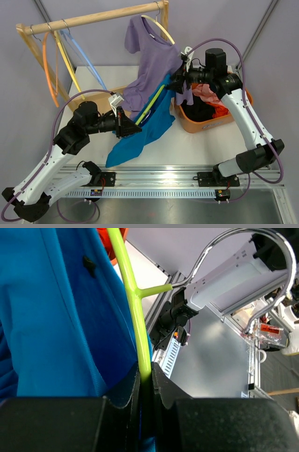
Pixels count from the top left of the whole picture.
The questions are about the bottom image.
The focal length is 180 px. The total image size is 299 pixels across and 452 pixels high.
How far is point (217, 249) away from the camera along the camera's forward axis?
683 mm

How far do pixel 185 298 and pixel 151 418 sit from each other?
43.5cm

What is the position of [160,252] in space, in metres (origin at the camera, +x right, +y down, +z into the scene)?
(0.041, -0.376, 0.766)

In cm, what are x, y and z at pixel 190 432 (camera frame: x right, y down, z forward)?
(0.8, 1.8, 3.6)

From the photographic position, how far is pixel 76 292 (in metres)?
0.171

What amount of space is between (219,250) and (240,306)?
26.9cm

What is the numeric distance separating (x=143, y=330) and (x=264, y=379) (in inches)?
111.91

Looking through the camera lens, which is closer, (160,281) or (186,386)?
(186,386)

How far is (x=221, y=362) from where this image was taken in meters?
0.733

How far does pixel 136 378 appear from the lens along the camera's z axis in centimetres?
10.5

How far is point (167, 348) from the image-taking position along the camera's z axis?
0.600 meters

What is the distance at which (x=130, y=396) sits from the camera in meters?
0.078

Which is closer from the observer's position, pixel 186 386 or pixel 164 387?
pixel 164 387

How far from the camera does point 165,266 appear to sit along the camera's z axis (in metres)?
0.791

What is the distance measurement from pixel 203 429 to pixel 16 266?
22.0 centimetres

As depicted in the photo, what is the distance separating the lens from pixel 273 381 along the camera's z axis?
8.391 feet
